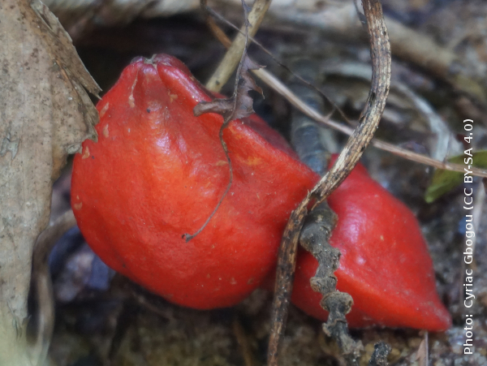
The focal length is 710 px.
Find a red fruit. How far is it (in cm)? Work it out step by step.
Location: (183, 189)
Edge pixels: (108, 94), (256, 284)
Size in pixels = √((256 − 108)² + (284 − 94)²) = 241 px
Physical size ≈ 3.5 cm
Distance = focal length × physical size ÷ size in pixels = 710 × 3.5 ÷ 241 = 10.3 cm
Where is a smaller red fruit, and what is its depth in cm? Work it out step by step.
Location: (377, 260)
Edge pixels: (333, 160), (409, 327)
Size in pixels = √((409 − 333)² + (327 − 160)²) = 183 px
Physical size ≈ 2.9 cm
Distance = focal length × physical size ÷ size in pixels = 710 × 2.9 ÷ 183 = 11.3 cm
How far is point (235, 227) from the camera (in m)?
0.104
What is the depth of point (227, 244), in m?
0.104
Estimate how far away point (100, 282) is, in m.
0.128
